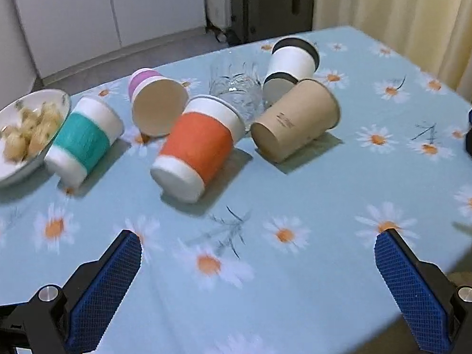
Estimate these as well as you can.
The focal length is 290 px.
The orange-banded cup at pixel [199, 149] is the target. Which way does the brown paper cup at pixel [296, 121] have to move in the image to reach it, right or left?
left
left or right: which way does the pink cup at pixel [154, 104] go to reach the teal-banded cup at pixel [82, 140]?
left
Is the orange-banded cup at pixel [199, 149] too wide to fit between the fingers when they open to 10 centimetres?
nope
